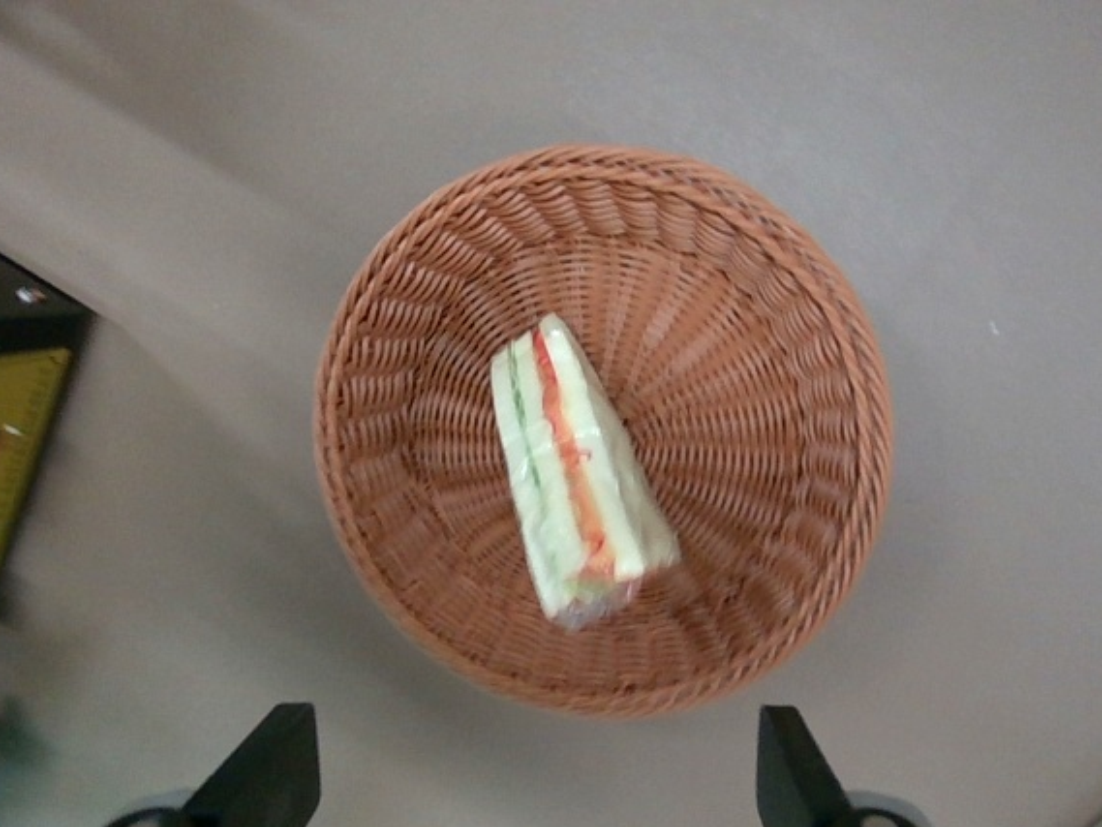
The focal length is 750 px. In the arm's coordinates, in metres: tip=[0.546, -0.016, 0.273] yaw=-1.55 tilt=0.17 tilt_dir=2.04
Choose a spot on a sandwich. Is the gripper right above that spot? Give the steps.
Sandwich: pixel (578, 473)
Going straight down, the gripper lands at: (629, 498)
Gap right in the picture ≈ -0.024 m
Gap up in the picture ≈ 0.010 m
Picture right, in the arm's axes = (cos(yaw), sin(yaw)) = (cos(-1.55), sin(-1.55)) = (0.021, -1.000)
Picture up, in the arm's axes = (-sin(yaw), cos(yaw)) = (1.000, 0.021)
Move = gap right · picture right + gap up · picture up = -0.024 · (0.021, -1.000) + 0.010 · (1.000, 0.021) = (0.009, 0.024) m
Target = tip + move = (0.546, -0.016) + (0.009, 0.024) = (0.555, 0.008) m
Length of the move = √(0.009² + 0.024²) = 0.026 m
Lined up (within 0.02 m)? 0.026 ≥ 0.02, so no
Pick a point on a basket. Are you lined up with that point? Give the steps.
Basket: pixel (789, 368)
Going straight down, the gripper lands at: (629, 498)
Gap right in the picture ≈ 0.075 m
Gap up in the picture ≈ 0.048 m
Picture right, in the arm's axes = (cos(yaw), sin(yaw)) = (cos(-1.55), sin(-1.55)) = (0.021, -1.000)
Picture up, in the arm's axes = (-sin(yaw), cos(yaw)) = (1.000, 0.021)
Move = gap right · picture right + gap up · picture up = 0.075 · (0.021, -1.000) + 0.048 · (1.000, 0.021) = (0.050, -0.074) m
Target = tip + move = (0.546, -0.016) + (0.050, -0.074) = (0.596, -0.090) m
Length of the move = √(0.050² + (-0.074)²) = 0.089 m
Lined up (within 0.02 m)? 0.089 ≥ 0.02, so no
